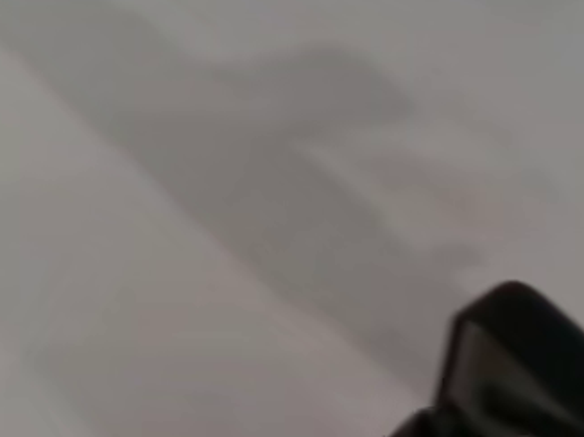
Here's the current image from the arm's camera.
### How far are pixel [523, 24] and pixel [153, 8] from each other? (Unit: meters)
0.203

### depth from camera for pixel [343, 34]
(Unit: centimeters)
42.9

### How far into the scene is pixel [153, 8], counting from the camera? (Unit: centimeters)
38.7

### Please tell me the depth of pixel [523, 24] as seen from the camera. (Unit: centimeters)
51.2

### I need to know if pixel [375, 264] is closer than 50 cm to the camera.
yes

